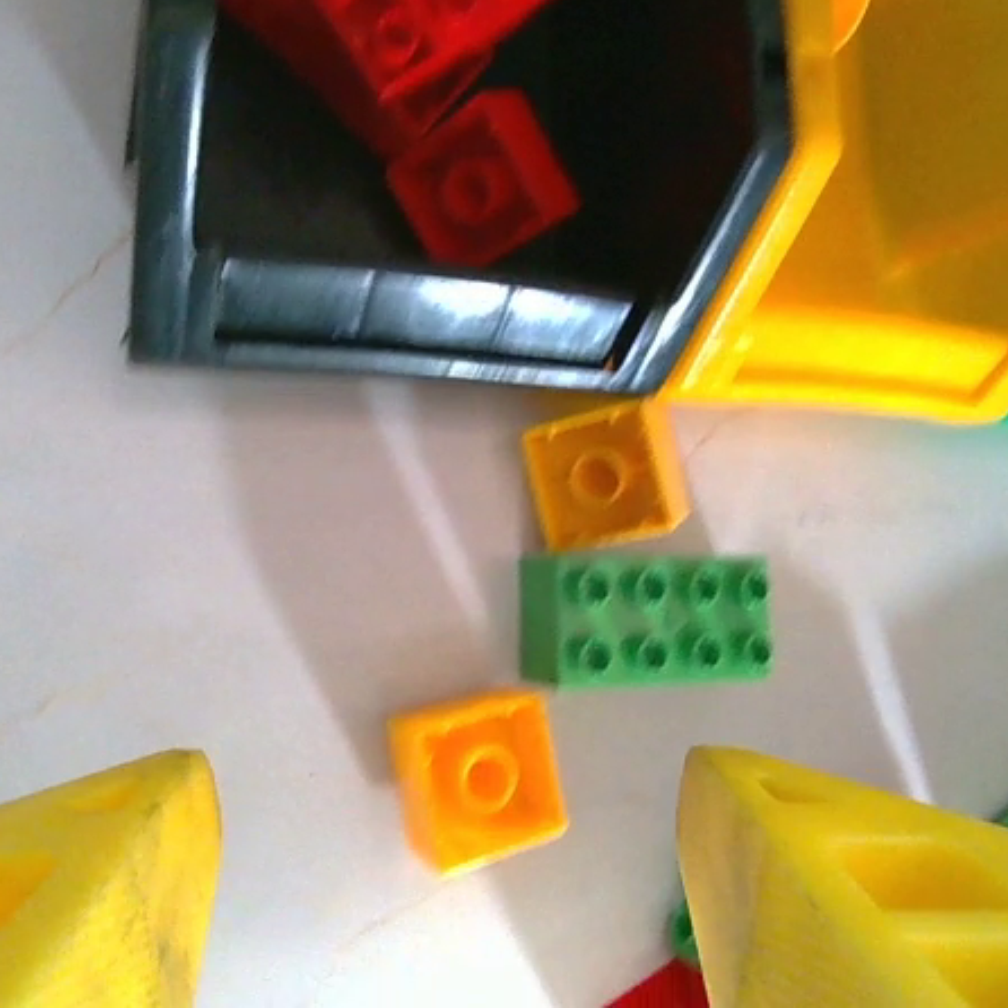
Q: If a zoomed-in crop is centered on the small orange-yellow square brick at (480, 776) and I want it on the green eight-stud brick at (647, 618) instead, which way do I slide the crop, right or left?
A: Right
Q: Split the photo with one vertical cut so the green eight-stud brick at (647, 618) and the small orange-yellow square brick at (480, 776) land in different parts: is the small orange-yellow square brick at (480, 776) in the left or right part?
A: Left
